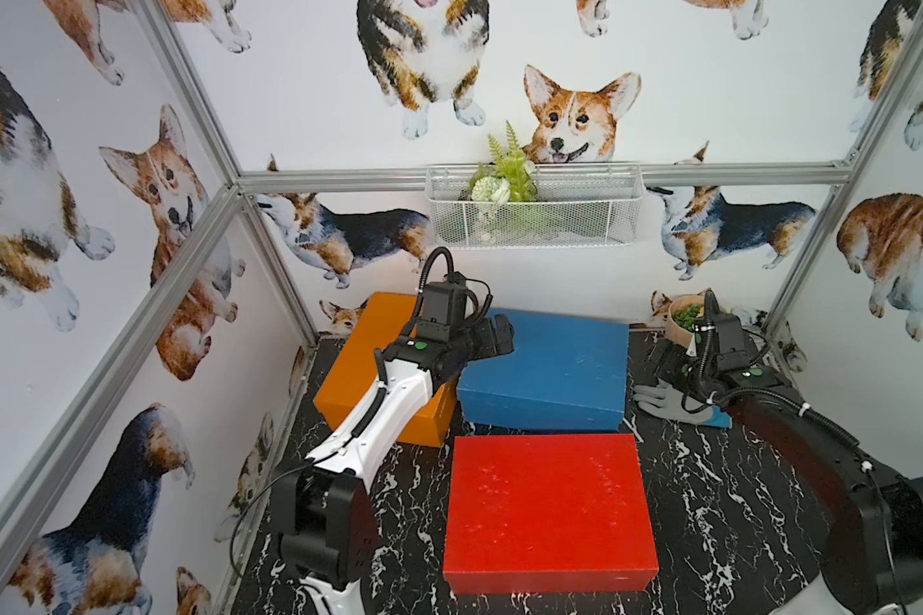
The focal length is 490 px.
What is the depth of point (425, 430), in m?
0.96
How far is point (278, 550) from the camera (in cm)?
50.5
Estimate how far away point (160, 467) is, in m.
0.74
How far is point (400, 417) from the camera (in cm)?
57.7
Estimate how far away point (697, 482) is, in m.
0.97
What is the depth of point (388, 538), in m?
0.90
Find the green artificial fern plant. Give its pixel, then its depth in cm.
(508, 178), 84.0 cm
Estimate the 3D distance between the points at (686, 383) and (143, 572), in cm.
85.2
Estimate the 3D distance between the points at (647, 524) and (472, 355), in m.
0.40
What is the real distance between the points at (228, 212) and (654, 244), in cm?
87.3
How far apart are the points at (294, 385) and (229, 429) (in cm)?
43.1
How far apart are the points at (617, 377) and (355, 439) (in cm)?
61.1
